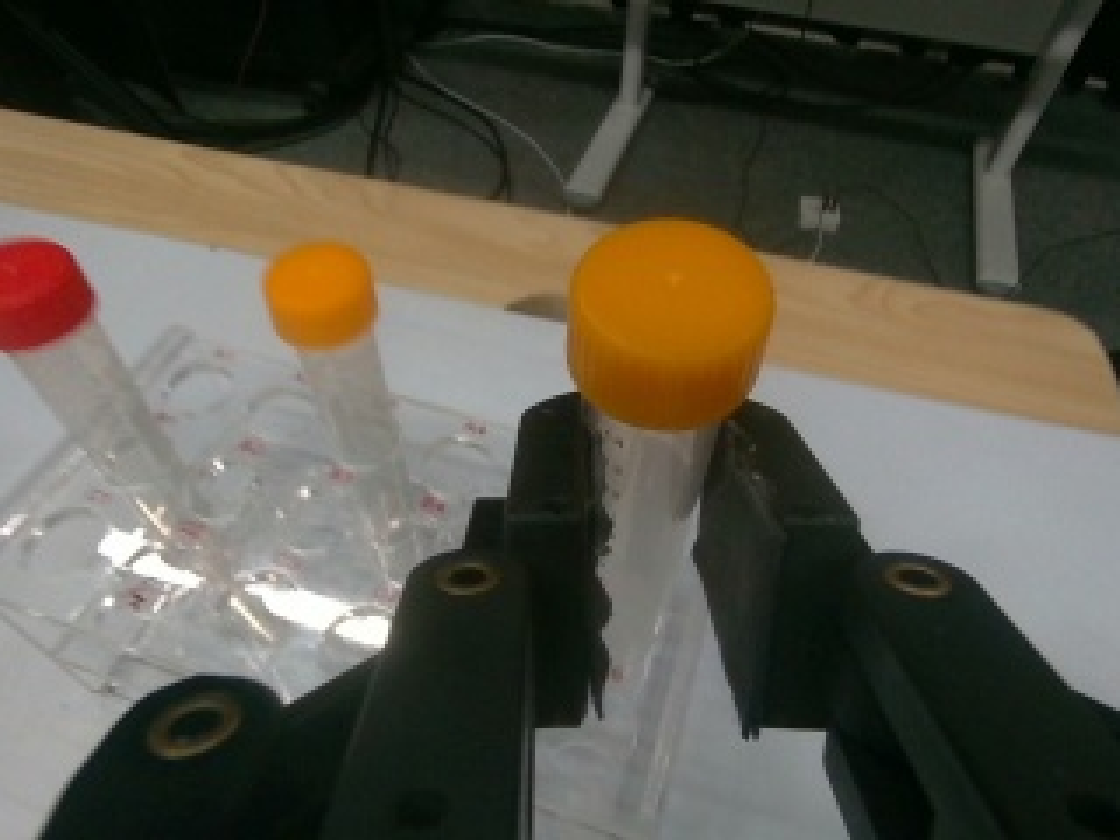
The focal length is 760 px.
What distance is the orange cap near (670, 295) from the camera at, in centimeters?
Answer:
6.2 cm
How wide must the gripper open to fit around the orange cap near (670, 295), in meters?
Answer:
0.016 m
